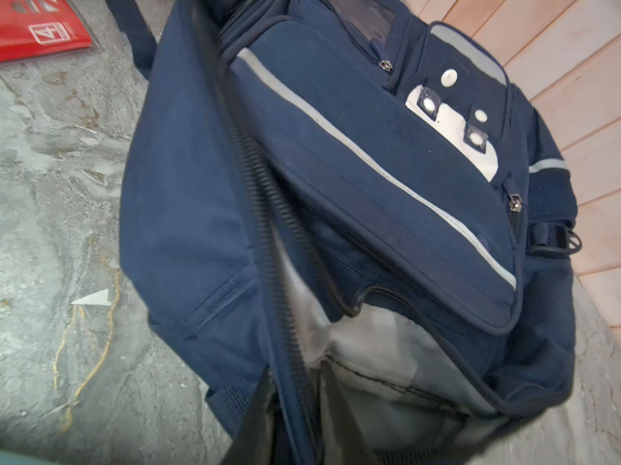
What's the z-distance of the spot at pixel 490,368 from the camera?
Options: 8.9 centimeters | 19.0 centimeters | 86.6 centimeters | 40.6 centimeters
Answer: 19.0 centimeters
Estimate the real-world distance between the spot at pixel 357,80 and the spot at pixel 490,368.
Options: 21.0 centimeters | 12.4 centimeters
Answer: 21.0 centimeters
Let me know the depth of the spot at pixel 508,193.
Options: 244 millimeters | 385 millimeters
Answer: 244 millimeters
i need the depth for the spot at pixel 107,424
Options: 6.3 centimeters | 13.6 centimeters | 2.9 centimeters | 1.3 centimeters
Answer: 13.6 centimeters
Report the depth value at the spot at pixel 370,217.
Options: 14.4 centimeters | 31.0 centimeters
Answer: 14.4 centimeters
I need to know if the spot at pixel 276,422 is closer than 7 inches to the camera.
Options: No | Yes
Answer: Yes
